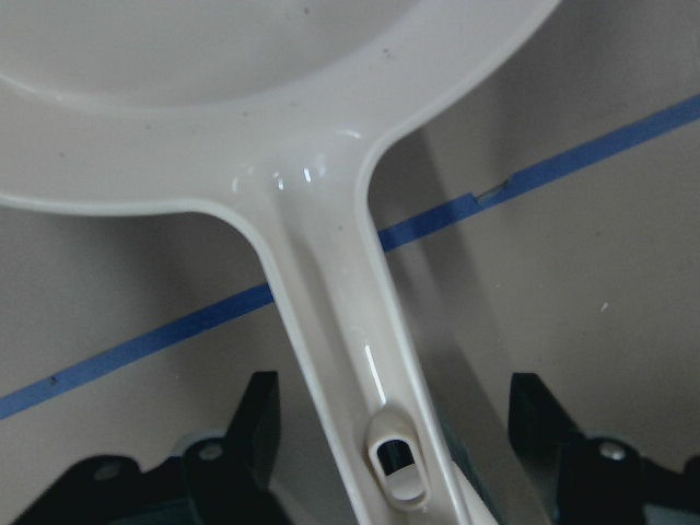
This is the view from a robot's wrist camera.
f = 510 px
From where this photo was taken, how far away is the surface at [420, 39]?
About 169 mm.

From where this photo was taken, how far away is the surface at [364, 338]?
About 146 mm.

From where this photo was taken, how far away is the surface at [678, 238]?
About 218 mm.

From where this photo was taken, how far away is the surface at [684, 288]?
About 228 mm.

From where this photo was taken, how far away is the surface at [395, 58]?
About 170 mm.

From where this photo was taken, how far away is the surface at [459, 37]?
About 169 mm.

